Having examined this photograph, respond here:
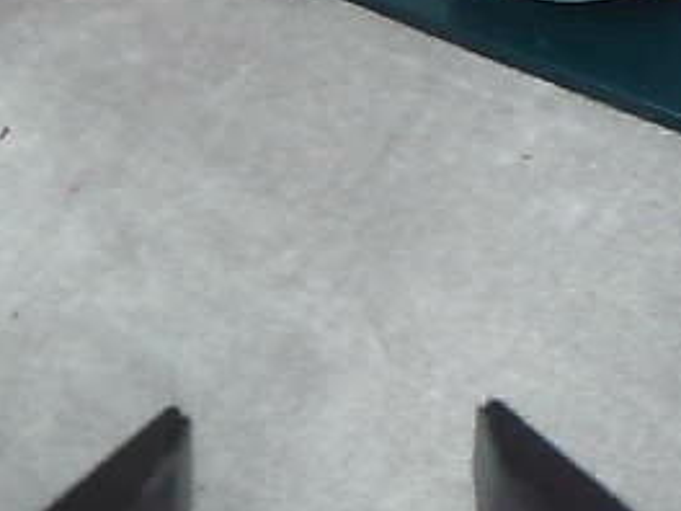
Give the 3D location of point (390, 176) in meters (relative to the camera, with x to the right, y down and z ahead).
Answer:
(0.017, -0.026, 0.382)

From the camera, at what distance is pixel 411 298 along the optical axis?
0.362 m

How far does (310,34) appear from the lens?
0.417m

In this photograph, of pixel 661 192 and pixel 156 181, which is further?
pixel 156 181

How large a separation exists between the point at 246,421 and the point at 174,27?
0.161 meters

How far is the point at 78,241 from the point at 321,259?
91 millimetres

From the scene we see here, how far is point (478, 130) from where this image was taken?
0.381 m

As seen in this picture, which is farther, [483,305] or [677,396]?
[483,305]

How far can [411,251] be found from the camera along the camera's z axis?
0.369 meters

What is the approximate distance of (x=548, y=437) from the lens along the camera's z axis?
334 millimetres

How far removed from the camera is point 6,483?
1.231ft

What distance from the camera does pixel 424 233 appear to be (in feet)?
1.214

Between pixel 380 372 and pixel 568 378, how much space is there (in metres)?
0.056

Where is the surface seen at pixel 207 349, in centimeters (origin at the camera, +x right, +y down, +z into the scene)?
(-4.2, 3.0, 37.4)

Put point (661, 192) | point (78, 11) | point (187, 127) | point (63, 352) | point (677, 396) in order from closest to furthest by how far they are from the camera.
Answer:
point (677, 396), point (661, 192), point (63, 352), point (187, 127), point (78, 11)

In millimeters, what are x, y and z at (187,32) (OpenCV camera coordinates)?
(-58, -84, 433)

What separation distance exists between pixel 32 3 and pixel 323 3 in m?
0.126

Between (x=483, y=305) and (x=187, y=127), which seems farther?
(x=187, y=127)

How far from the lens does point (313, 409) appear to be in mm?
356

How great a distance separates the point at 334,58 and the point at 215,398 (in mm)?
128

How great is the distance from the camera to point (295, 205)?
1.272ft

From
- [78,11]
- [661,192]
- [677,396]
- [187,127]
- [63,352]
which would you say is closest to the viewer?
[677,396]

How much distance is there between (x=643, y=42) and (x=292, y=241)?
131 millimetres
